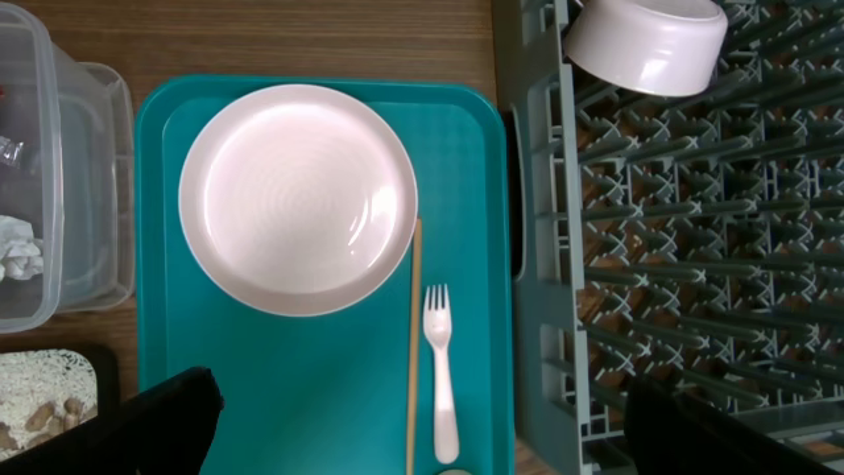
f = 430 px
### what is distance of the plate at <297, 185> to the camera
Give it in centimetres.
The plate at <297, 185> sits about 36.0 cm away.

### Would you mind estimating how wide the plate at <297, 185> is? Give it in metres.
roughly 0.186 m

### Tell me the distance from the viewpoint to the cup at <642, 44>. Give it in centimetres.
It's roughly 31.1 cm from the lens.

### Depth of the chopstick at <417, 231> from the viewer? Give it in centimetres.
Roughly 37.6 cm.

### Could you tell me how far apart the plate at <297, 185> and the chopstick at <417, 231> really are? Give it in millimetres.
Around 109 mm.

